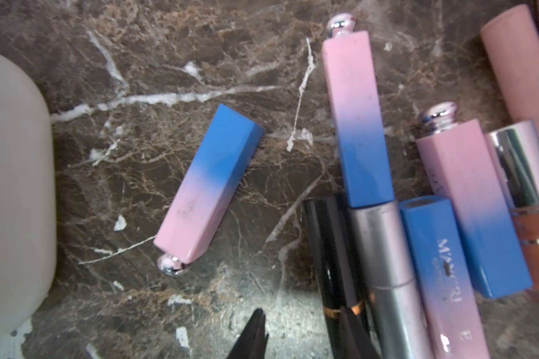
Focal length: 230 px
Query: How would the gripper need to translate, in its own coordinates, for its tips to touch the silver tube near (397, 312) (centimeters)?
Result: Relative to the jaws and in their own frame, the silver tube near (397, 312) is 4.0 centimetres to the right, 0.5 centimetres down and 0.0 centimetres back.
